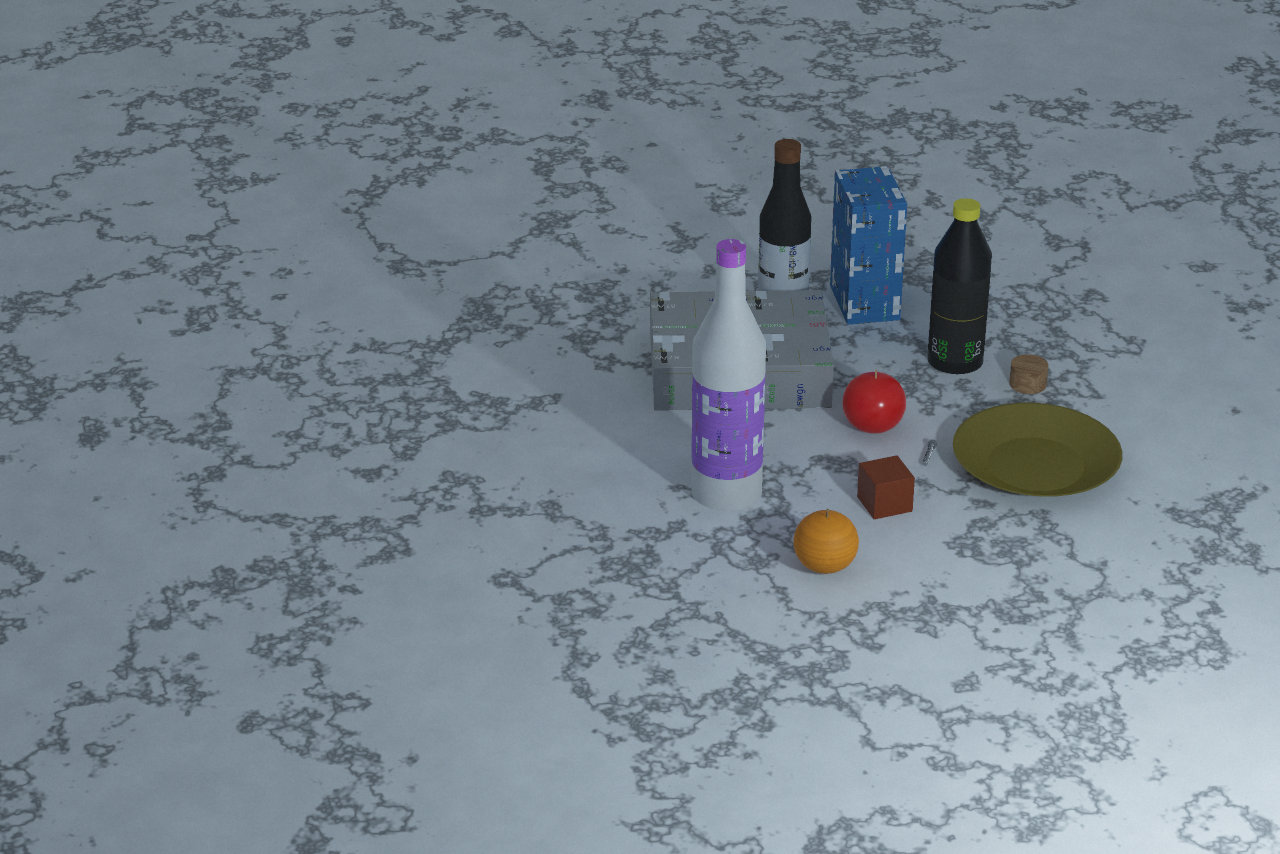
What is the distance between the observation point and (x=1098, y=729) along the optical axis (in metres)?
2.49

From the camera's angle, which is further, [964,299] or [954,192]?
[954,192]

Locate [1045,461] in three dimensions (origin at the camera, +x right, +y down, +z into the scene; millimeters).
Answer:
(442, 38, 2856)

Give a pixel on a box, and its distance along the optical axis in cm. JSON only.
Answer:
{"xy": [868, 245], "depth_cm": 304.8}

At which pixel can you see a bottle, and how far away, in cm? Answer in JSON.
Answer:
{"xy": [728, 392], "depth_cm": 270.4}

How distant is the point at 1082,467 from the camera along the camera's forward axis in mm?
2846

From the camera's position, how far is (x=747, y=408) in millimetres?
2721

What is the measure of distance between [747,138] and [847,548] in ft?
3.24

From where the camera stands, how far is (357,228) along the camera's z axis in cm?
330.2

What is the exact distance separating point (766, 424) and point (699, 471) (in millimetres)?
176

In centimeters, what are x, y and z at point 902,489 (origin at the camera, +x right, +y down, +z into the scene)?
(27.7, 6.6, 276.3)

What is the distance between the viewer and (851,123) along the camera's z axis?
3.54 m

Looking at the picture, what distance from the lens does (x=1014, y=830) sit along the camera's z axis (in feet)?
7.77

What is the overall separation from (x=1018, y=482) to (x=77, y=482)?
1.02m

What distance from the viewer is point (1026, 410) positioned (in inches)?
114.61

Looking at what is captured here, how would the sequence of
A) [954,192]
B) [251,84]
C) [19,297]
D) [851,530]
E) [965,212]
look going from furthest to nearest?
1. [251,84]
2. [954,192]
3. [19,297]
4. [965,212]
5. [851,530]

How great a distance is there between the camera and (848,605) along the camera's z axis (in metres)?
2.65

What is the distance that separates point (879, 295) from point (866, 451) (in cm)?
27.8

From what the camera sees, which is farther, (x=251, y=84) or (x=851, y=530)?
(x=251, y=84)
